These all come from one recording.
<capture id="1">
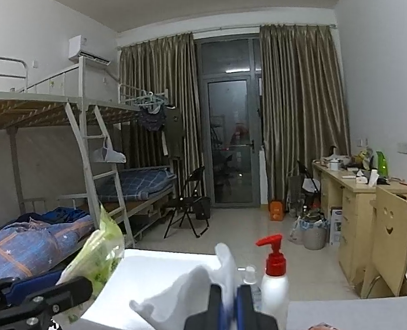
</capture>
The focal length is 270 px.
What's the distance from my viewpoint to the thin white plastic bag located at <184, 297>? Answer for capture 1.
The thin white plastic bag located at <184, 297> sits 0.11 meters from the camera.

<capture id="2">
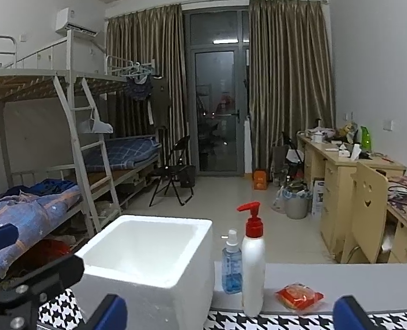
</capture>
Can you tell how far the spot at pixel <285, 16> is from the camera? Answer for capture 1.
Along the camera's viewing axis, the spot at pixel <285, 16> is 3.50 meters out.

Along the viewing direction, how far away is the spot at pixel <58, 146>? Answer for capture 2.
From the look of it, the spot at pixel <58, 146> is 3.01 meters from the camera.

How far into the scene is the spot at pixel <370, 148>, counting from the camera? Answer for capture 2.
The spot at pixel <370, 148> appears at a camera distance of 2.28 meters.

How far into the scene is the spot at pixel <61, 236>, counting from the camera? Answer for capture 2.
The spot at pixel <61, 236> has a depth from the camera of 2.09 meters.

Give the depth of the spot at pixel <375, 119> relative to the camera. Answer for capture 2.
The spot at pixel <375, 119> sits 2.16 meters from the camera.

